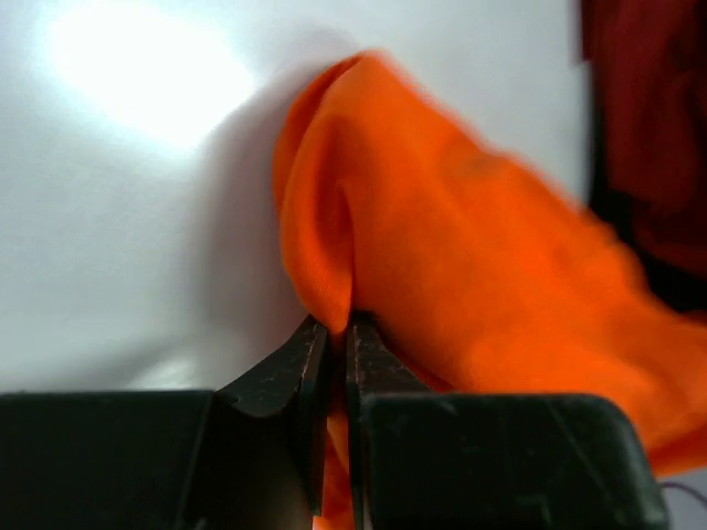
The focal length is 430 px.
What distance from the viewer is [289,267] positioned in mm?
127

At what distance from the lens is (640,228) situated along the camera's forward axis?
0.386m

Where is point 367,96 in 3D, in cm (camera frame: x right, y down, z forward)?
(0.3, -5.5, 13.6)

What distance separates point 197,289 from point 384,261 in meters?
0.061

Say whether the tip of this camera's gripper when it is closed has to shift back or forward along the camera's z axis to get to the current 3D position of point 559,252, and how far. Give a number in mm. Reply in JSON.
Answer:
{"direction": "forward", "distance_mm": 24}

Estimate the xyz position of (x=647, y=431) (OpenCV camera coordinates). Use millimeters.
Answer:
(112, 62, 164)

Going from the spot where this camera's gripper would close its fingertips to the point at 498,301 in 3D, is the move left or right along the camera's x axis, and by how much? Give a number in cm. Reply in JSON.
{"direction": "right", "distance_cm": 5.1}

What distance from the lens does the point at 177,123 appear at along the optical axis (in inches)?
4.97

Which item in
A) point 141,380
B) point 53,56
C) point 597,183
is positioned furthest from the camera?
point 597,183

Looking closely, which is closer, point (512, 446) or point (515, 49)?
point (512, 446)

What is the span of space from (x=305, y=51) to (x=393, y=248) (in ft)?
0.270

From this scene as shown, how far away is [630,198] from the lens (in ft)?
1.247

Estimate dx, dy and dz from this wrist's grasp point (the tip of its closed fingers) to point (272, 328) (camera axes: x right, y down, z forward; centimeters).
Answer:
(-2.6, 0.5, 1.3)

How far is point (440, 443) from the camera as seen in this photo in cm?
3.1

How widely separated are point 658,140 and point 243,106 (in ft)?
1.203

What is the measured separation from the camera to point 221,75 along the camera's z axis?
13.3cm

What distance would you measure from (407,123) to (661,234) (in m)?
0.353

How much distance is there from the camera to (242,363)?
15.6cm

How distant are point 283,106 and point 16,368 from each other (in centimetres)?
11.1

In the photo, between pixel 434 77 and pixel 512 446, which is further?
pixel 434 77

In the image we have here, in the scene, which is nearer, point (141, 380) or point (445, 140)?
point (141, 380)

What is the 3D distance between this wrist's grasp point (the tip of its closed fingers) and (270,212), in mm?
45

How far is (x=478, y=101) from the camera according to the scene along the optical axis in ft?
0.791

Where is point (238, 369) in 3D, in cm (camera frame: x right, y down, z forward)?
(-4.3, 3.5, 15.5)

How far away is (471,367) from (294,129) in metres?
0.096

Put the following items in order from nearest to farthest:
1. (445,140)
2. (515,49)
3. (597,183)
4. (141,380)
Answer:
(141,380), (445,140), (515,49), (597,183)

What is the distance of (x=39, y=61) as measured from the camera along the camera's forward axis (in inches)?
3.99
